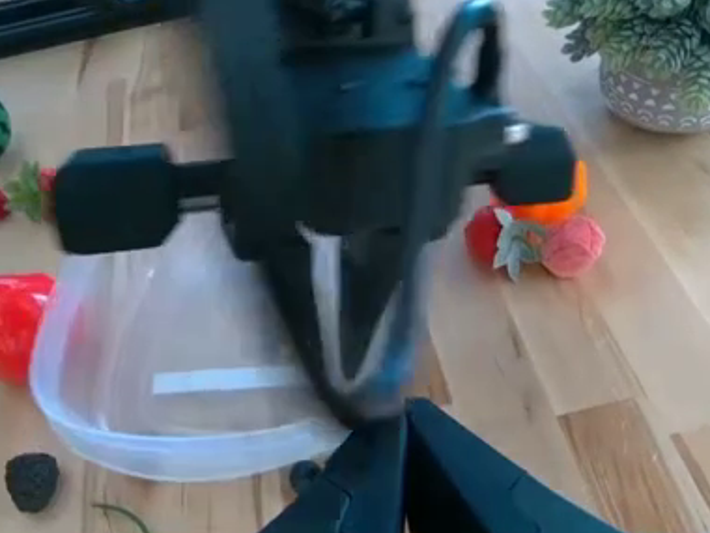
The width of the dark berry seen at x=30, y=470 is 2.2 centimeters.
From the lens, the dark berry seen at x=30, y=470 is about 28.3 centimeters away.
